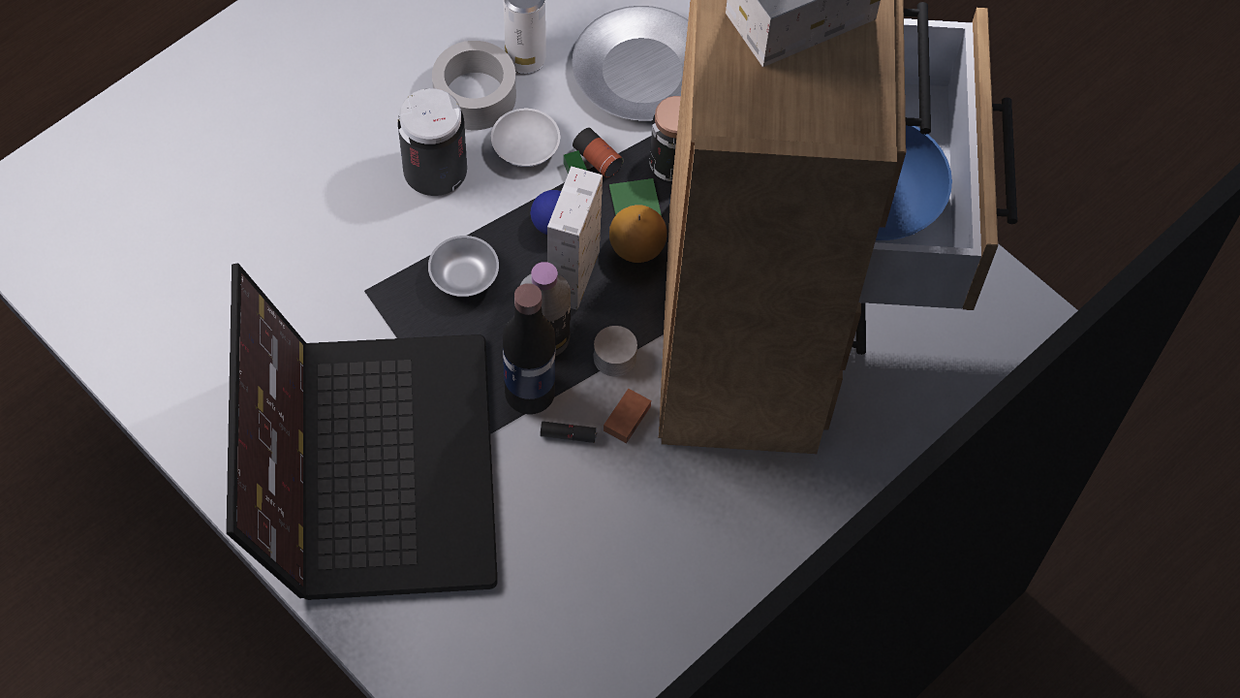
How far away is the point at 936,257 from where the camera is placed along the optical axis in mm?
1988

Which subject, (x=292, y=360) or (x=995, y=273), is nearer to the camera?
(x=292, y=360)

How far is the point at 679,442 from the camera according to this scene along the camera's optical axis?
233.3cm

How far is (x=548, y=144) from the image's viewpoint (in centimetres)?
253.1

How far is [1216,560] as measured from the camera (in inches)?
122.28

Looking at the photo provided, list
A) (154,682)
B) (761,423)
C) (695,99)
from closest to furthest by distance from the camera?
(695,99) < (761,423) < (154,682)

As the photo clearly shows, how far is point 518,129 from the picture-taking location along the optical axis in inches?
100.14

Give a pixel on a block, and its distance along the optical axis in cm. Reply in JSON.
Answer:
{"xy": [627, 415], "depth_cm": 234.1}

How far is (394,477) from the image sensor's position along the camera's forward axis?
7.529ft

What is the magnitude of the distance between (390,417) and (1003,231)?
1.429 metres

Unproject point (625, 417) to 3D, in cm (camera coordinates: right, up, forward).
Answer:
(0.6, -8.1, 233.9)

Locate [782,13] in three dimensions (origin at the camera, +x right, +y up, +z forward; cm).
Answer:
(14.6, 30.2, 178.4)

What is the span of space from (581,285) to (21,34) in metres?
1.587

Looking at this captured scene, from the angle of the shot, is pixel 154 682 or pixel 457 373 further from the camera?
pixel 154 682

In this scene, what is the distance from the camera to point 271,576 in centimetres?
224.8

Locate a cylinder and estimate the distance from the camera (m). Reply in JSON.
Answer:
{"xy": [615, 351], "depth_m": 2.360}

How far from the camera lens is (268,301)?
227.8 centimetres

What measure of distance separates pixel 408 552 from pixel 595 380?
31.3 centimetres

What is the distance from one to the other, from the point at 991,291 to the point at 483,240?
63.1 cm
